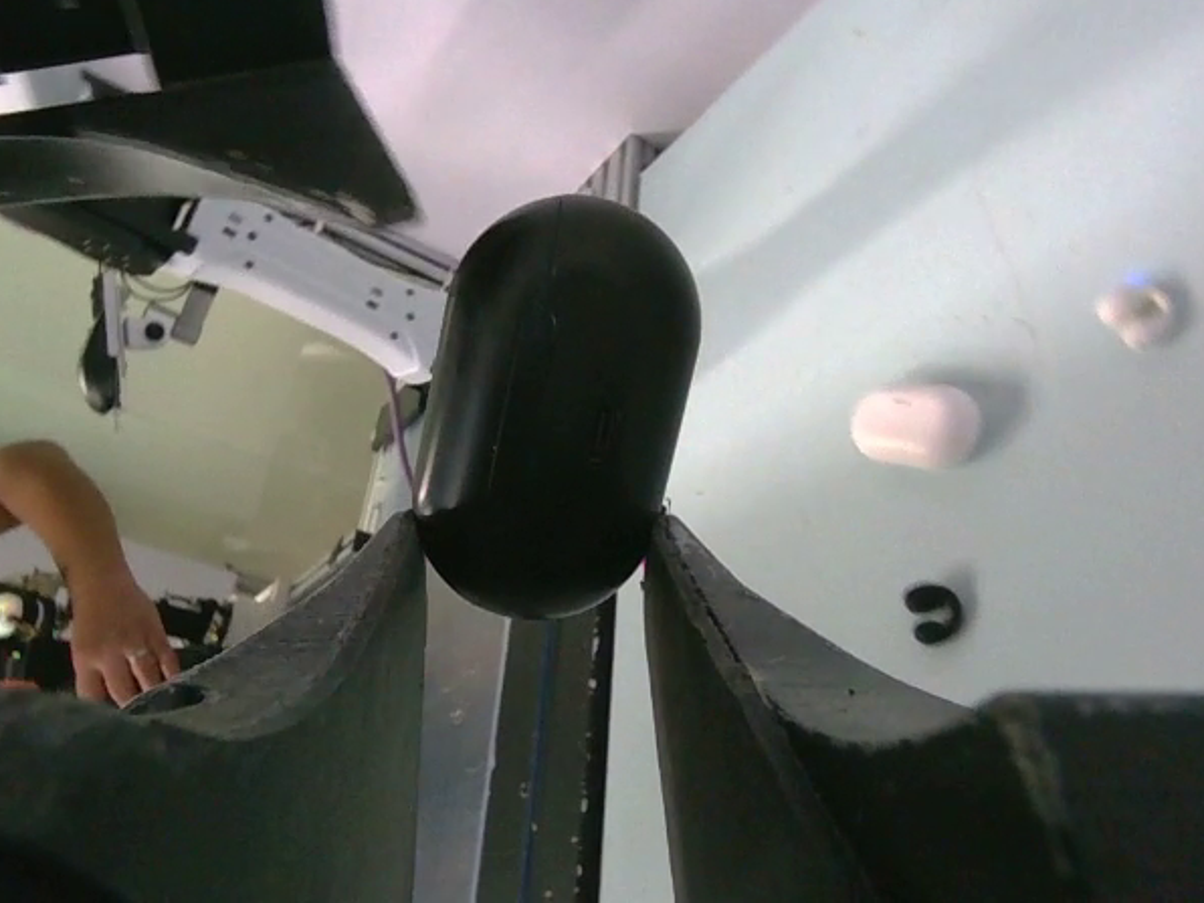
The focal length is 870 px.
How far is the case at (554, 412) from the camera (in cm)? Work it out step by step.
Real span ≈ 6.4 cm
Opposite edges: (512, 617), (598, 199)
Apparent span = √((598 - 512)² + (617 - 199)²) = 427 px
Distance from the camera = focal length × real span / apparent span = 870 × 6.4 / 427 = 13.0 cm
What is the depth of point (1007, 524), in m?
0.37
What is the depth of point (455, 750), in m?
0.70
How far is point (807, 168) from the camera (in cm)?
59.2
